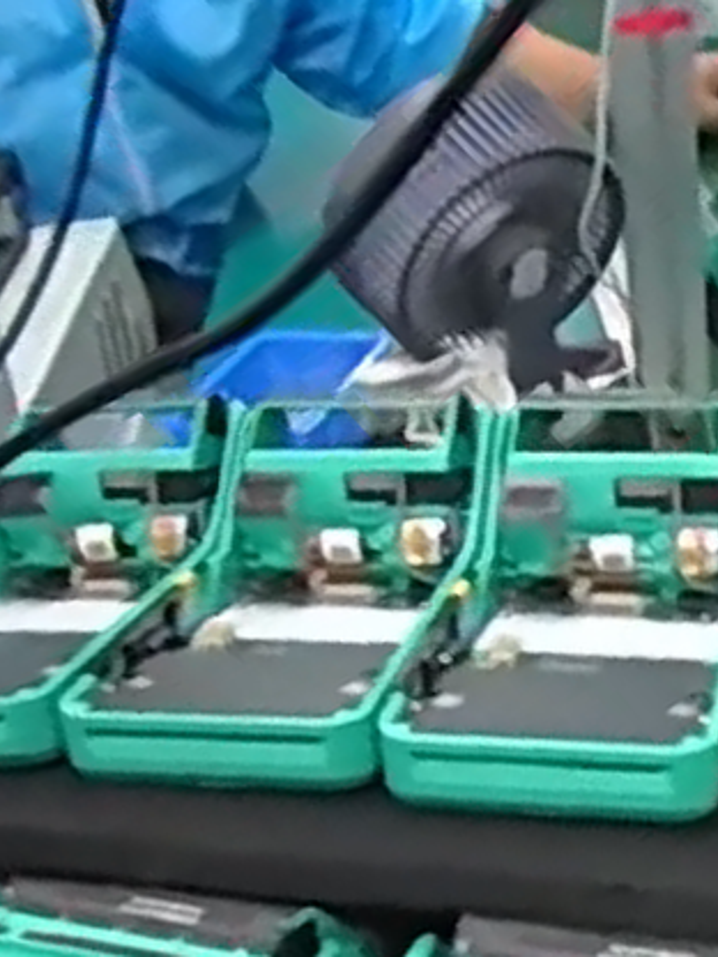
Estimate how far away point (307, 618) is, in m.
0.414
